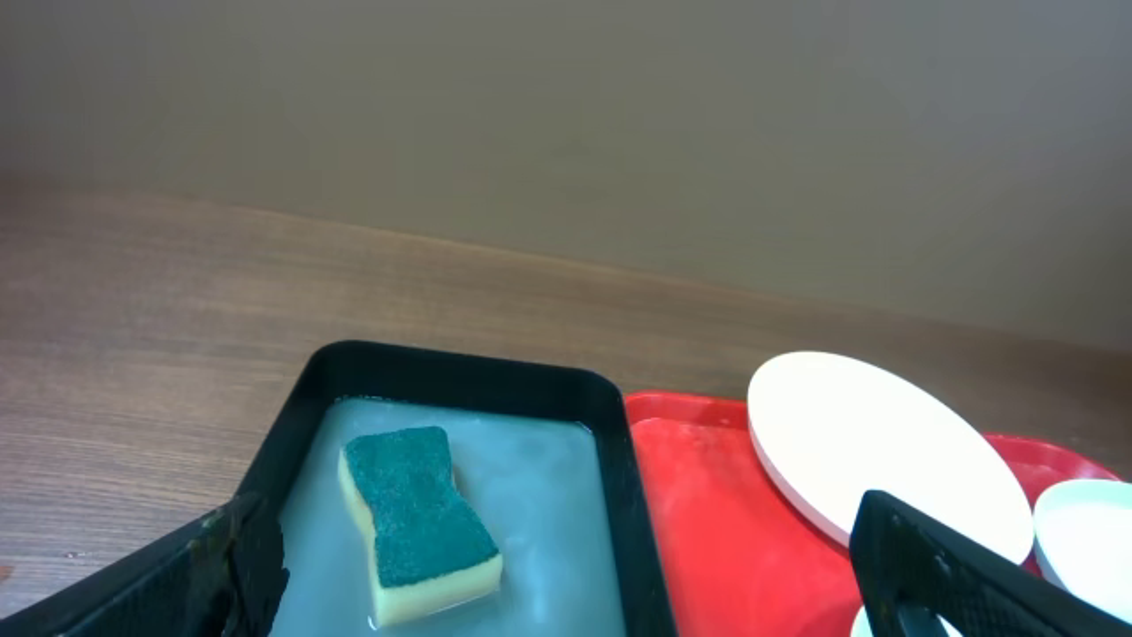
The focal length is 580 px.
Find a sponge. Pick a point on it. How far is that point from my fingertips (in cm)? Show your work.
Where the fingertips would meet: pixel (560, 523), depth ≈ 9.5 cm
Sponge: pixel (434, 556), depth ≈ 24.6 cm
Forward = object depth - fingertip depth = 24.6 - 9.5 = 15.1 cm
Right of the fingertips ≈ -5.6 cm
Down from the fingertips ≈ 6.8 cm
Distance = √(forward² + right² + down²) = √(15.1² + (-5.6)² + 6.8²) = 17.5 cm
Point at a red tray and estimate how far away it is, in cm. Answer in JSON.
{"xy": [761, 581], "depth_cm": 30.6}
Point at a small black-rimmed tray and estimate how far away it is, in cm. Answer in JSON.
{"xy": [527, 416], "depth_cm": 38.0}
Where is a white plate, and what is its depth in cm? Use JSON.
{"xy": [855, 432], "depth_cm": 42.7}
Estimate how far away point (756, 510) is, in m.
0.349
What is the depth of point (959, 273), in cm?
65.2
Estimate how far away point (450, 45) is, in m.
0.509
